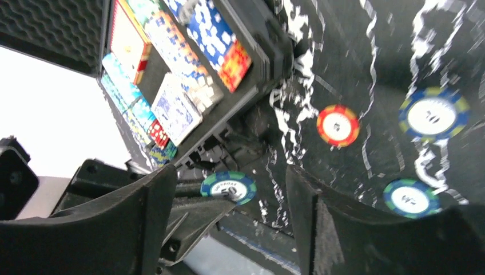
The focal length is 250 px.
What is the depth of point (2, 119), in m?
0.553
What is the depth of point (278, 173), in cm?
31.9
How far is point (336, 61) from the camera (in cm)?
20.7
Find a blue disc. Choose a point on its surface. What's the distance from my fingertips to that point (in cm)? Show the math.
Where the fingertips would meet: at (229, 169), depth ~ 14.9 cm
Blue disc: at (411, 200), depth ~ 21.3 cm
Ahead = object depth - fingertip depth = 21.3 - 14.9 = 6.4 cm
Right of the fingertips ~ 15.4 cm
Down from the fingertips ~ 3.4 cm
Total distance = sqrt(ahead**2 + right**2 + down**2) = sqrt(6.4**2 + 15.4**2 + 3.4**2) = 17.0 cm
